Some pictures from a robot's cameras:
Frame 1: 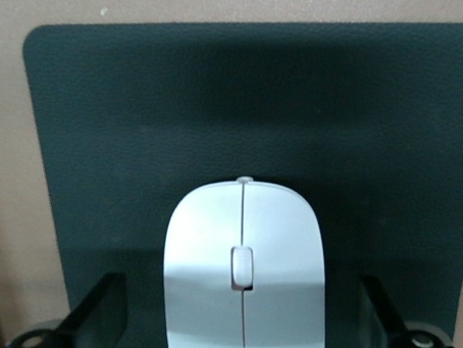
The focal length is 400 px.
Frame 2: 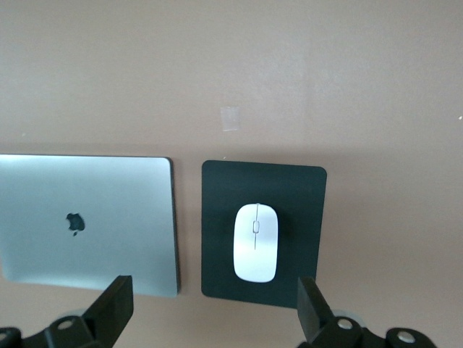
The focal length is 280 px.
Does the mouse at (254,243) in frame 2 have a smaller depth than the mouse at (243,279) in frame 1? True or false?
False
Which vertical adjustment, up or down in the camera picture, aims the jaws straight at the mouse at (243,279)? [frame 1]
Up
